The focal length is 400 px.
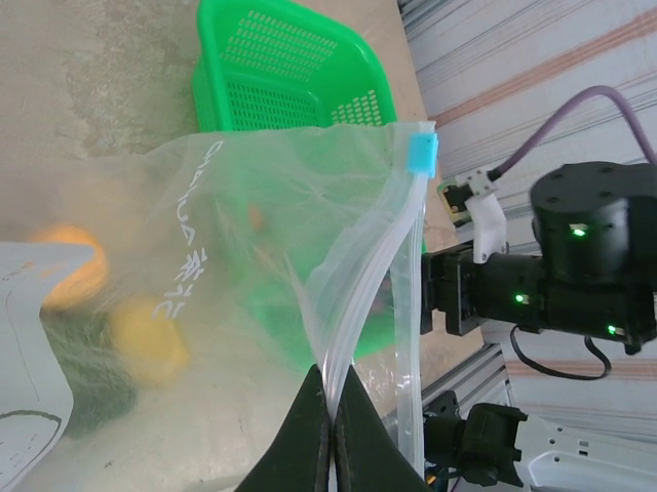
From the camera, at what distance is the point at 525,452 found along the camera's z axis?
0.439 meters

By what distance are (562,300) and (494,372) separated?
0.547 metres

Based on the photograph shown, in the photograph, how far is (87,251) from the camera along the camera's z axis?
0.994ft

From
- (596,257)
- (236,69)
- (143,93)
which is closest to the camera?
(596,257)

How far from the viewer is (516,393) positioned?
78.9 centimetres

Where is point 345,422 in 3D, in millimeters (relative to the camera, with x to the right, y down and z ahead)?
(3, 30, 66)

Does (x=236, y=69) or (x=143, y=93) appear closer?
(x=143, y=93)

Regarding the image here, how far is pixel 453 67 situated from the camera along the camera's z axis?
800 mm

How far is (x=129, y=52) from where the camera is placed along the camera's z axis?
1.287 feet

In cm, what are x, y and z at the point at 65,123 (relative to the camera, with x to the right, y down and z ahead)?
(-22.2, -10.3, 34.0)

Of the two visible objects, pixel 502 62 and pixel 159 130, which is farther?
pixel 502 62

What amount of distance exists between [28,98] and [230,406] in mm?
318

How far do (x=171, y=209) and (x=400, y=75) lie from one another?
1.804 ft

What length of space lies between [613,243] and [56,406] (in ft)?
1.201

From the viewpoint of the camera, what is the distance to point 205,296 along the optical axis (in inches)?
14.34

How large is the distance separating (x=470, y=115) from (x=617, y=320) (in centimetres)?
61.8

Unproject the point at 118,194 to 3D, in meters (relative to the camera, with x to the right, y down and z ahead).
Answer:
(-0.183, -0.044, 0.353)

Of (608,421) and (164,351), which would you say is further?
(608,421)

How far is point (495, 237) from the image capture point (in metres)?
0.326

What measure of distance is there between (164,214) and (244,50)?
8.37 inches

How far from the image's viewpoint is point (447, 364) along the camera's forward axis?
26.02 inches

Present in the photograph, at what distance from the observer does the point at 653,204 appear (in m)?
0.216

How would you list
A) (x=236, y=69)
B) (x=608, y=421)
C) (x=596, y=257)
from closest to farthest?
1. (x=596, y=257)
2. (x=236, y=69)
3. (x=608, y=421)
